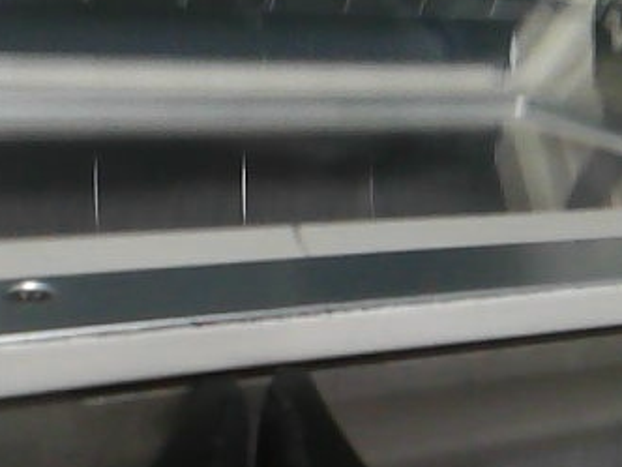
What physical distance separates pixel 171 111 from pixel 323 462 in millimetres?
220

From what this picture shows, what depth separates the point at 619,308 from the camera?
14.3 cm

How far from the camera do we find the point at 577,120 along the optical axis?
30.6cm

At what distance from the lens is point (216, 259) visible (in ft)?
0.433

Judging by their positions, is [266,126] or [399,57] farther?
[399,57]

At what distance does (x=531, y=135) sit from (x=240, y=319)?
0.764 feet

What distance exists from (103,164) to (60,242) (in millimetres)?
156

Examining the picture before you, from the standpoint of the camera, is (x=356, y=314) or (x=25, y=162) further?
(x=25, y=162)

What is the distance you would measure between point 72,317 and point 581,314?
0.244 feet

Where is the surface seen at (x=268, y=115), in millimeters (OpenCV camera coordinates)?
(-14, -40, 313)

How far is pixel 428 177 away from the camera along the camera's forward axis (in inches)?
12.86

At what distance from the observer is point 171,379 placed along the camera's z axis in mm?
117

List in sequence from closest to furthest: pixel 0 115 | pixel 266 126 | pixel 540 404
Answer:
pixel 540 404, pixel 0 115, pixel 266 126

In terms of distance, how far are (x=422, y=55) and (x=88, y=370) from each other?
265mm

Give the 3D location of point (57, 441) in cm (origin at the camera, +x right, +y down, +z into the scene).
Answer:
(-3.2, 2.6, 11.7)

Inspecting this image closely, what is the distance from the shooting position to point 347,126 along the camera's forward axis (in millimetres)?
329

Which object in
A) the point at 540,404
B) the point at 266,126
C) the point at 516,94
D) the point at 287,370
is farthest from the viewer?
the point at 516,94

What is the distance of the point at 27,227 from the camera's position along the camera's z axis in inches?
10.28

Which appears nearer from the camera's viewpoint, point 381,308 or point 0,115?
point 381,308

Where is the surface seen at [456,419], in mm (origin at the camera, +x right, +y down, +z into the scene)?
(22, 28, 145)

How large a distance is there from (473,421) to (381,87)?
20.0 cm

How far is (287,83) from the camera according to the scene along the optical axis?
31.5 cm

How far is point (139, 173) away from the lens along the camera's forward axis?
287 mm
